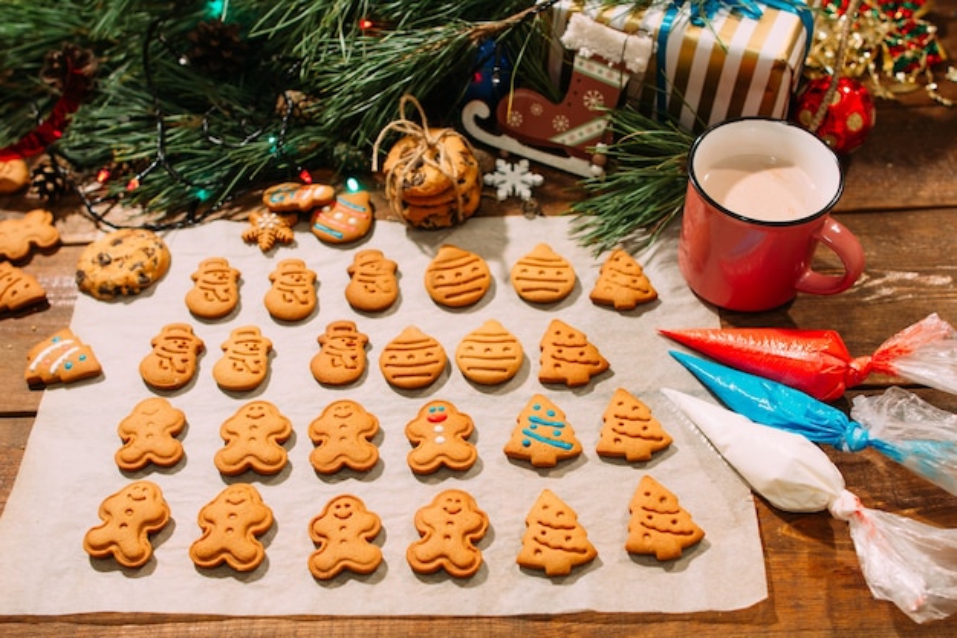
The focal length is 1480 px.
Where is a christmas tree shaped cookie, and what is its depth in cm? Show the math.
Location: (554, 537)
Edge pixels: (541, 491), (566, 574)
Apparent size = sqrt((566 - 541)^2 + (574 - 491)^2) = 87 px
Physical size: about 4.7 cm
Distance from the camera = focal length * physical size / apparent size = 1480 * 4.7 / 87 = 80.0 cm
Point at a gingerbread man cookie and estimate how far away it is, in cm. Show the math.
Location: (233, 530)
Edge pixels: (213, 566), (254, 487)
Apparent size = sqrt((254 - 213)^2 + (566 - 487)^2) = 89 px
Physical size: about 5.0 cm
Distance from the camera = focal length * physical size / apparent size = 1480 * 5.0 / 89 = 83.1 cm
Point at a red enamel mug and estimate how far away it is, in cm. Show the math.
Location: (762, 216)
Edge pixels: (754, 118), (769, 308)
Apparent size = sqrt((769 - 754)^2 + (308 - 118)^2) = 191 px
Physical size: about 11.2 cm
Distance from the camera = focal length * physical size / apparent size = 1480 * 11.2 / 191 = 86.8 cm
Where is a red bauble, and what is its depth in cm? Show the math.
Location: (838, 113)
Edge pixels: (798, 94), (870, 129)
Apparent size = sqrt((870 - 798)^2 + (129 - 94)^2) = 80 px
Physical size: about 5.1 cm
Distance from the camera = focal length * physical size / apparent size = 1480 * 5.1 / 80 = 94.3 cm
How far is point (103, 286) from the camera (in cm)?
92.4
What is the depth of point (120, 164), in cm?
100.0
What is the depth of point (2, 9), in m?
1.01
